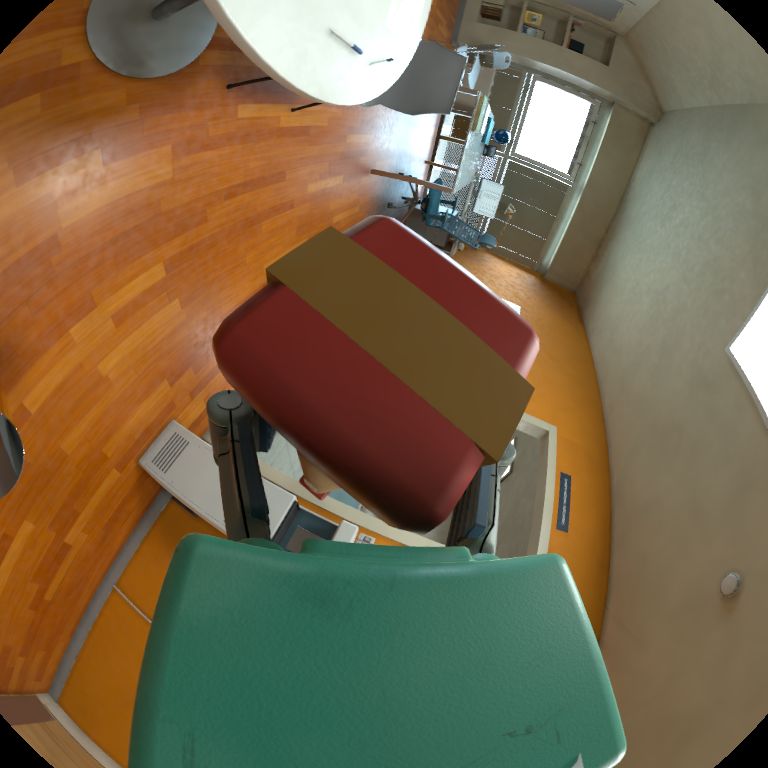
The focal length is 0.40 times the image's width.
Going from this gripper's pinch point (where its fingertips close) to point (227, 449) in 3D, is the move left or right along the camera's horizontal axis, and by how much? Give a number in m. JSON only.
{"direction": "left", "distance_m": 0.035}

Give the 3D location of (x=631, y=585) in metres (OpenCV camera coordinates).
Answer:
(1.461, 1.189, 1.091)

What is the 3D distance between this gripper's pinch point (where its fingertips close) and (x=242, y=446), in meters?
0.063

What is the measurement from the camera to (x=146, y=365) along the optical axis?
1026 millimetres

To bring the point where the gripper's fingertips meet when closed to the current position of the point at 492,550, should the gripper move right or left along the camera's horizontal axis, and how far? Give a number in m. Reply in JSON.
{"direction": "right", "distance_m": 0.037}

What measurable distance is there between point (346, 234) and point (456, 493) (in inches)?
2.90

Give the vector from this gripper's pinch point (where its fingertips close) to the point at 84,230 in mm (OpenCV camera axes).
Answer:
(-918, -479, 399)

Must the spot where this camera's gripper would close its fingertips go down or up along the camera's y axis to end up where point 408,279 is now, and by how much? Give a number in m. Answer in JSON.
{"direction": "up", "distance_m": 0.032}

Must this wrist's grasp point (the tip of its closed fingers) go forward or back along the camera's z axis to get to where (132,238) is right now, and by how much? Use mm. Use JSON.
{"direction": "forward", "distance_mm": 598}

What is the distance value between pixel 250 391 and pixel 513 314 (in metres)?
0.074

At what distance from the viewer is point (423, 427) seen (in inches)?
2.47

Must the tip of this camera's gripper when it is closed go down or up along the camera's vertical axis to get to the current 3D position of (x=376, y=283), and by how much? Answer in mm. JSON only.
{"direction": "up", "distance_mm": 29}

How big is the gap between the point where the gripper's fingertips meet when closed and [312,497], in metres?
1.538

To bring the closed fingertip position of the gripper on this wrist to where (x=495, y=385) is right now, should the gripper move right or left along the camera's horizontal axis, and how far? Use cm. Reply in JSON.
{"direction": "right", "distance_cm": 3.5}

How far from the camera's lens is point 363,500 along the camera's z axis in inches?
2.43

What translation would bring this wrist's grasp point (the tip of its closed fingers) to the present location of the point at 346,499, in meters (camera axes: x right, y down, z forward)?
(-0.606, 1.889, 4.609)

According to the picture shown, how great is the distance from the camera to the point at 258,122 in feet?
3.087

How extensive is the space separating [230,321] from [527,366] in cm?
7.7

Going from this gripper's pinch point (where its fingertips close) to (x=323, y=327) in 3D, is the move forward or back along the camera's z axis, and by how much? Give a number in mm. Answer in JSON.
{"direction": "back", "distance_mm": 61}

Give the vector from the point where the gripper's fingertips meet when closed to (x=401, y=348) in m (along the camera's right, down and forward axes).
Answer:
(0.012, -0.012, -0.059)
